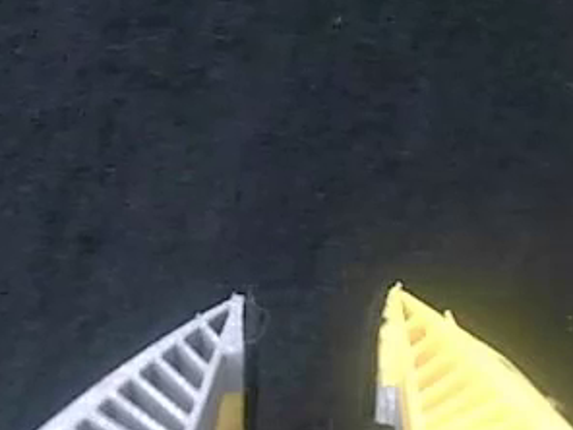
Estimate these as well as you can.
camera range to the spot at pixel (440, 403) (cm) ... 11.4
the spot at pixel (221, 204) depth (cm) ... 19.9
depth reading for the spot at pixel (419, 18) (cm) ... 20.9
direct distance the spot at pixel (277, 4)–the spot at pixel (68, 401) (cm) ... 10.2
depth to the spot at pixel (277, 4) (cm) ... 21.2
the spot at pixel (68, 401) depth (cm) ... 18.7
